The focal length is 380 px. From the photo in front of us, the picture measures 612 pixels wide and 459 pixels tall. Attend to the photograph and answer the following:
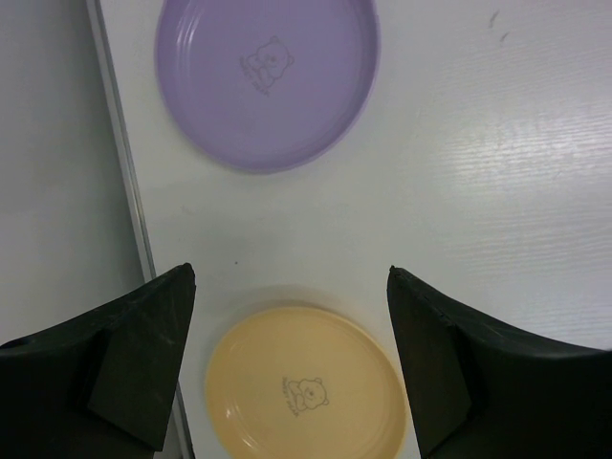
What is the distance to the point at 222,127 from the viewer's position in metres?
0.349

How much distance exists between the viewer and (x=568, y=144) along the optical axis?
29.9 cm

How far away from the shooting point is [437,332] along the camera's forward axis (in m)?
0.093

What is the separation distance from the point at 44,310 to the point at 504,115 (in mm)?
464

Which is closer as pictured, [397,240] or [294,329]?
[397,240]

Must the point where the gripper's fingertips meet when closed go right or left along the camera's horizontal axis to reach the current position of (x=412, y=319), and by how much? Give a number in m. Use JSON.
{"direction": "right", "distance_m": 0.038}

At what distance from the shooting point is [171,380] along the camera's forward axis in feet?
0.400

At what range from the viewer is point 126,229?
471 millimetres

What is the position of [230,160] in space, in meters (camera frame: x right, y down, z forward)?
(-0.073, -0.065, 0.347)

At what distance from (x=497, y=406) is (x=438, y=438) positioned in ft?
0.116

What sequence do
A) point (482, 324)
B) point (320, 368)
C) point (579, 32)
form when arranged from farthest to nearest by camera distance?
point (320, 368) > point (579, 32) > point (482, 324)

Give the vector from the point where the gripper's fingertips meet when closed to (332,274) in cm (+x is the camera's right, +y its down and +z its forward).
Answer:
(2.8, 2.4, 20.5)

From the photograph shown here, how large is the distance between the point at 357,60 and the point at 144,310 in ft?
0.932

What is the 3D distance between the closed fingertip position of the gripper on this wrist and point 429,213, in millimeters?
214

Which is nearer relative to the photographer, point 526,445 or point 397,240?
point 526,445

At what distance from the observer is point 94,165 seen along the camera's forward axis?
43.9 cm

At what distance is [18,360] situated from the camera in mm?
58

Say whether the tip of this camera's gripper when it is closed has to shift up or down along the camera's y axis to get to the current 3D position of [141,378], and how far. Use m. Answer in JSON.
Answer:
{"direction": "down", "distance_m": 0.021}

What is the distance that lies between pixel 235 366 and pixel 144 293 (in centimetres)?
29.6

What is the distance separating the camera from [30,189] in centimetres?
36.7

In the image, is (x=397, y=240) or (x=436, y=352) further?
(x=397, y=240)

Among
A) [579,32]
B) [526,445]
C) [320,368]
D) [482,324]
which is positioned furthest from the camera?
[320,368]

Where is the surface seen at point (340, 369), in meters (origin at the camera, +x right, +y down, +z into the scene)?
(0.030, 0.135, 0.363)

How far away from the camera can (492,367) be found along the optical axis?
0.066m

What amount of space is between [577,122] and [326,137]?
20.1 centimetres

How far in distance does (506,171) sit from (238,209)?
241 millimetres

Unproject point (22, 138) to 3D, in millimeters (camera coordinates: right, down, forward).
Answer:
(-282, -90, 364)
